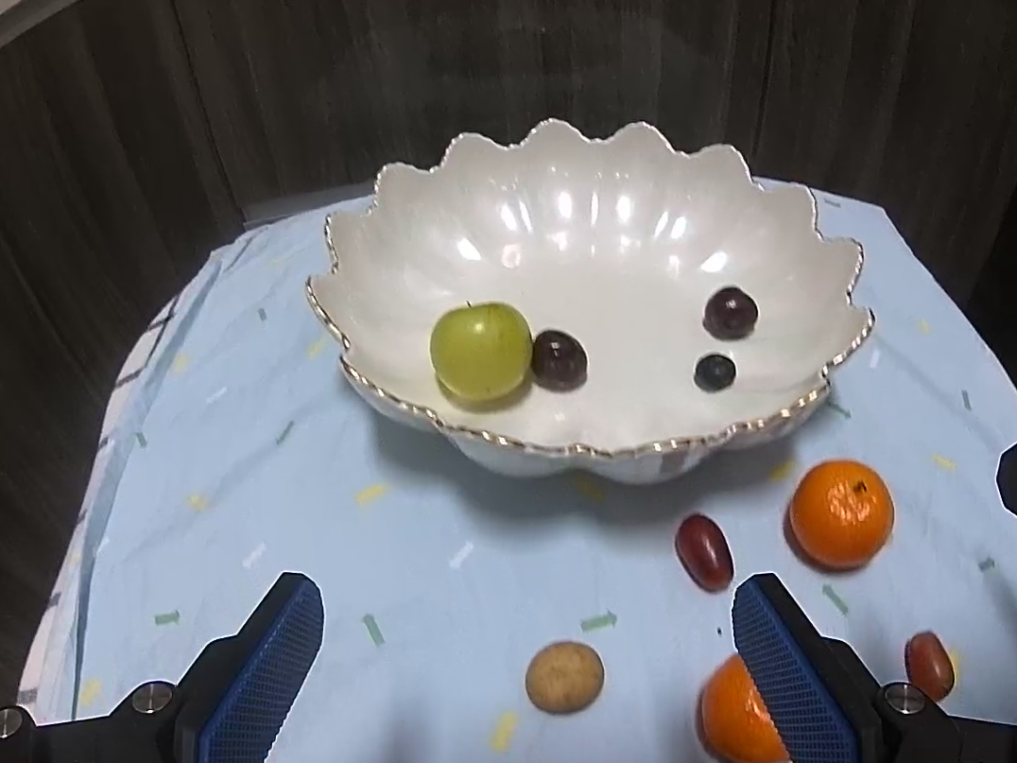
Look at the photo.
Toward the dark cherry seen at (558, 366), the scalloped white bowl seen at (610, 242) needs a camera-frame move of 40 mm left, 91 mm down and 88 mm back.
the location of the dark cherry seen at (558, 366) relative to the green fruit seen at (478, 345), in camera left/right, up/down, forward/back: 36 mm right, 7 mm down and 21 mm forward
